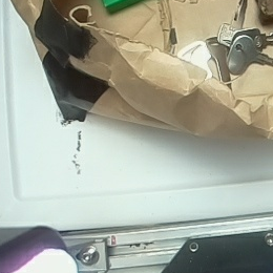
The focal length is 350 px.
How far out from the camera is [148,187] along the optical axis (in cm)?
28.9

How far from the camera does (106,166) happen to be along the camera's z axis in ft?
0.971

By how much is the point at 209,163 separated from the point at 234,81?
0.072 m

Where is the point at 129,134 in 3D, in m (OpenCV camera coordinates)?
(-0.006, -0.002, 0.294)

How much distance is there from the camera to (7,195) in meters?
0.310

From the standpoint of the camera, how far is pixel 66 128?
30.4 cm

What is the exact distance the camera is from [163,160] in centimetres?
28.8

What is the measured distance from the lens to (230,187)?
27.7cm

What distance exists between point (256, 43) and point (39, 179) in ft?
0.713

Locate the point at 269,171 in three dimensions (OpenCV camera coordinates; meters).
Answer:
(0.107, 0.029, 0.273)

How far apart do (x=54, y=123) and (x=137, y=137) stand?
0.239ft

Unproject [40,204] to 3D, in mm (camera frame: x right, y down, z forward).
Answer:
(-80, 57, 304)

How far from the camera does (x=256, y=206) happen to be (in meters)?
0.273

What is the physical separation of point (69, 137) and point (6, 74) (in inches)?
3.15

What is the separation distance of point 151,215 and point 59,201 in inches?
3.08

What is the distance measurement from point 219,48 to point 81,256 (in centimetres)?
20.7

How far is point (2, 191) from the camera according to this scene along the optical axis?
1.020ft

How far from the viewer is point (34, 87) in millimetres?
311
